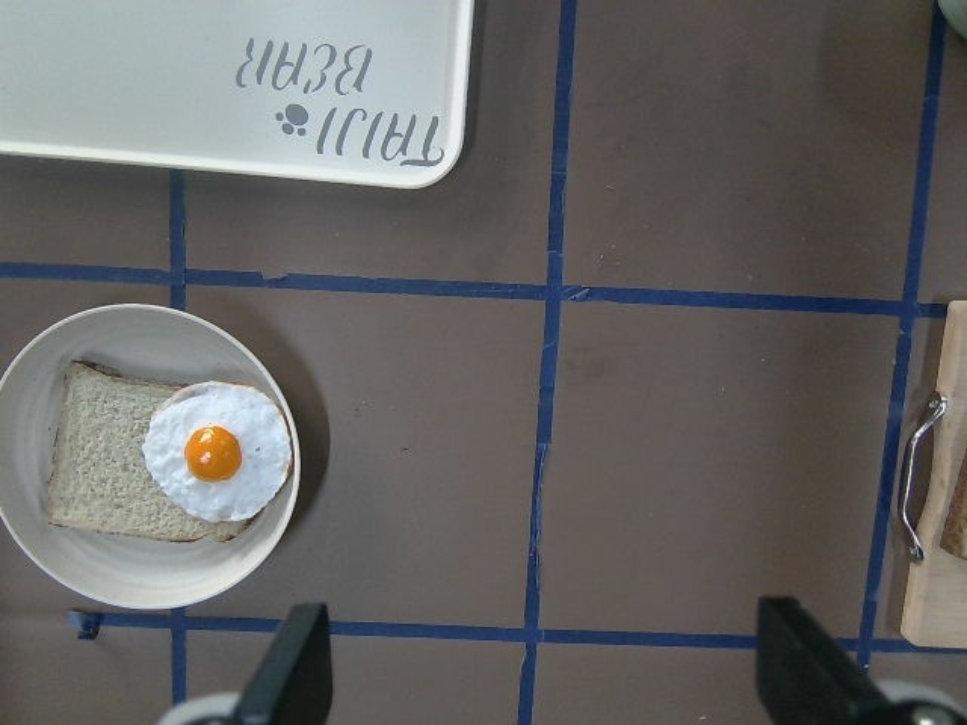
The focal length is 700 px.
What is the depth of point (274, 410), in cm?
44.1
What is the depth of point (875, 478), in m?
0.480
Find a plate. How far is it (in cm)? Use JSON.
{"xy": [145, 340], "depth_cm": 45.1}
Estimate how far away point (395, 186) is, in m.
0.441
